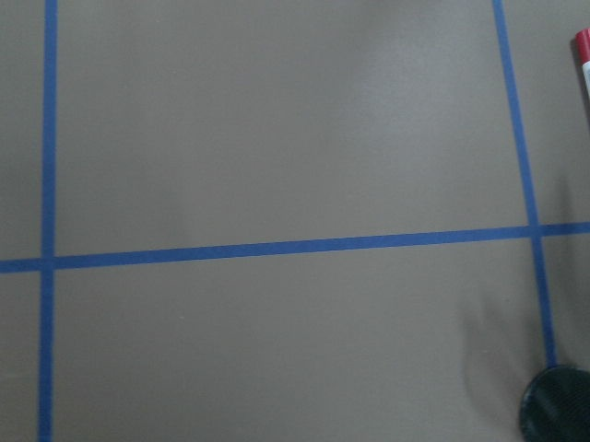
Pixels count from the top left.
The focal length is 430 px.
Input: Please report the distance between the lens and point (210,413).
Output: 327 mm
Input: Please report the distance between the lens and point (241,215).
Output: 350 mm
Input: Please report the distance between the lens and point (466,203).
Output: 372 mm
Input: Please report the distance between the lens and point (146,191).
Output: 345 mm
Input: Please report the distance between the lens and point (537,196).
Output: 379 mm
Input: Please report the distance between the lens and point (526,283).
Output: 367 mm
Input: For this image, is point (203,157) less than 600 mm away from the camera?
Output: yes
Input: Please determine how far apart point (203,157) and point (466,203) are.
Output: 229 mm
